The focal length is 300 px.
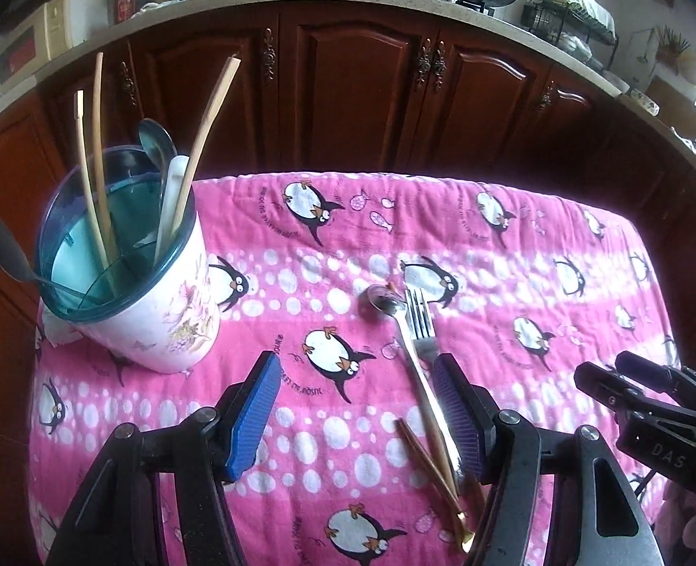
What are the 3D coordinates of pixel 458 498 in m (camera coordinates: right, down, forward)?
(0.080, 0.156, 0.163)

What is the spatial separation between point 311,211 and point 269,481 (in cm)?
22.3

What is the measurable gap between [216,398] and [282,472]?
7.4 centimetres

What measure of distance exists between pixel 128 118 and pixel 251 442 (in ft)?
3.097

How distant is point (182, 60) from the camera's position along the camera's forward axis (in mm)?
506

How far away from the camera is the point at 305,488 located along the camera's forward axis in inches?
6.41

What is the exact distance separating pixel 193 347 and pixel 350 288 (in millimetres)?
141

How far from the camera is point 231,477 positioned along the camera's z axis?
0.207 ft

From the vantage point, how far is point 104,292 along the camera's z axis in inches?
6.46

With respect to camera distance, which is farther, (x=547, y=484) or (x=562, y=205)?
(x=562, y=205)

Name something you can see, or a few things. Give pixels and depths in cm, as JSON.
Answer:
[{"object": "small spoon", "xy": [384, 303], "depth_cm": 25.6}, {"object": "metal spoon", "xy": [156, 141], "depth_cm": 13.3}, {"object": "floral utensil cup", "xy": [168, 310], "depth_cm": 14.4}, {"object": "pink penguin-print cloth", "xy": [503, 273], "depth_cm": 28.2}, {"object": "fork", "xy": [420, 320], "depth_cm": 25.0}]

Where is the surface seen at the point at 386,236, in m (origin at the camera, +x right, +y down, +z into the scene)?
(0.036, -0.044, 0.273)

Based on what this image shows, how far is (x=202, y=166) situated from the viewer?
0.788m

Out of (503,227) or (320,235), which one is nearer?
(320,235)

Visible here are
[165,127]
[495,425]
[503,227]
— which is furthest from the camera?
[165,127]

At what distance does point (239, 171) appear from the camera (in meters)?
0.835

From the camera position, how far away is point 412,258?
276mm

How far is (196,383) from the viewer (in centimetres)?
20.2
